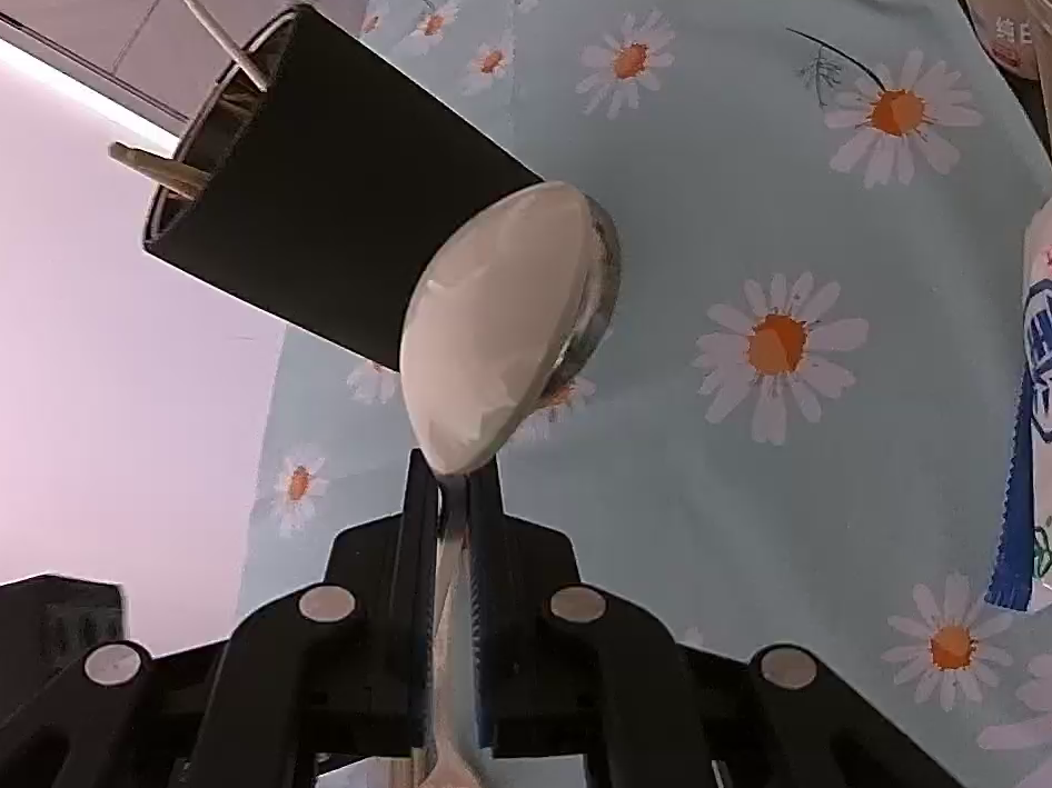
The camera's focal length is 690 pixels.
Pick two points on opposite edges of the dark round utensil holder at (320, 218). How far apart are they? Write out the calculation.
Actual size ≈ 9.9 cm
Edge pixels: (251, 304), (414, 83)
Apparent size = √((414 − 251)² + (304 − 83)²) = 275 px
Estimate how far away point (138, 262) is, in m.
1.548
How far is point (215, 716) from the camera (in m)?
0.059
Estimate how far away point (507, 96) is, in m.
0.410
